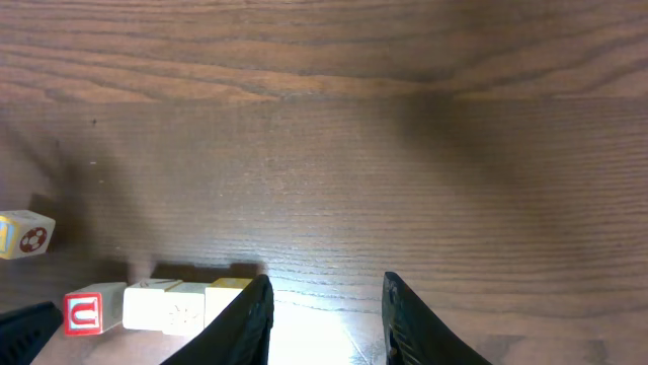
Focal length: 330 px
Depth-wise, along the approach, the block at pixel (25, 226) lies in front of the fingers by 5.6in.
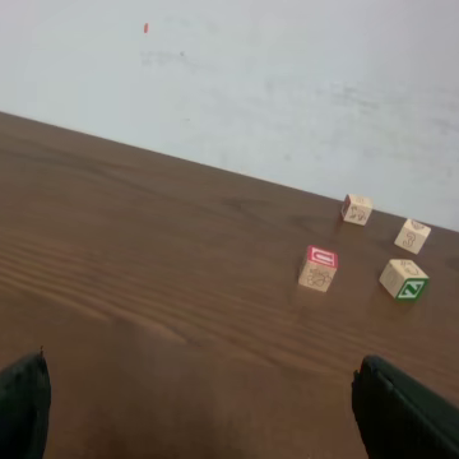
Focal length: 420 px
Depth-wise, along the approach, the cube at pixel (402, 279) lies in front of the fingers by 11.2in.
